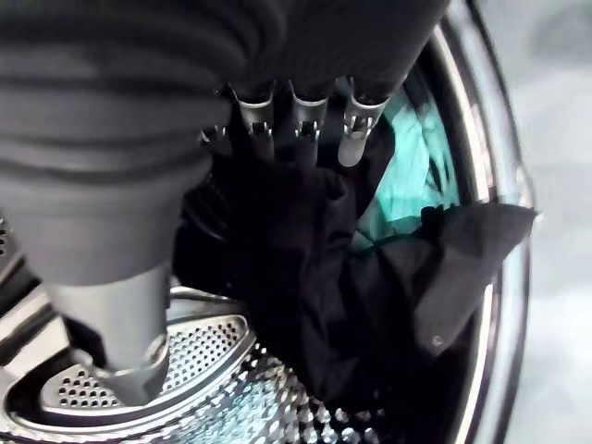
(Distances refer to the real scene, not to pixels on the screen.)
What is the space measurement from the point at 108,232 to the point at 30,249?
0.013 meters

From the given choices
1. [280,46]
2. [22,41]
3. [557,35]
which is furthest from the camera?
[557,35]

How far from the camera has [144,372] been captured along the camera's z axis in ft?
0.239

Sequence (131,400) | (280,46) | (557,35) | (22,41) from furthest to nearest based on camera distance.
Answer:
(557,35) > (131,400) > (280,46) > (22,41)

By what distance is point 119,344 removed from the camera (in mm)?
66

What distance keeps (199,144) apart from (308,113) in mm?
95

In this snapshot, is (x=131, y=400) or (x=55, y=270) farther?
(x=131, y=400)

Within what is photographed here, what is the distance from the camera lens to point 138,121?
0.044 metres

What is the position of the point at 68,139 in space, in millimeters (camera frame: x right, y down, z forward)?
(-30, -14, 41)

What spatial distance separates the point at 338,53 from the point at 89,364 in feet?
0.297

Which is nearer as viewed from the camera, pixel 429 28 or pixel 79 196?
pixel 79 196

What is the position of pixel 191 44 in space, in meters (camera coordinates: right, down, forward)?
(-0.014, -0.028, 0.044)

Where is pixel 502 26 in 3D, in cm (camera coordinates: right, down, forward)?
(8.2, -7.7, 10.6)

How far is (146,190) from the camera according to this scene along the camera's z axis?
0.047 meters

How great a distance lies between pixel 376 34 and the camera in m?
0.064

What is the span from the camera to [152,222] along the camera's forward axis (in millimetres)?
50

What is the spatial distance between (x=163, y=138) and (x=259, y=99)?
8.3 cm

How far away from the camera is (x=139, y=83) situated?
0.042 metres

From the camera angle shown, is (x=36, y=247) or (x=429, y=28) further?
(x=429, y=28)

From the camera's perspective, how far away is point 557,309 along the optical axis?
0.127m

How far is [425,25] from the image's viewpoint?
0.223 feet

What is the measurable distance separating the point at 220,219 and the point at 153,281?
0.091 metres
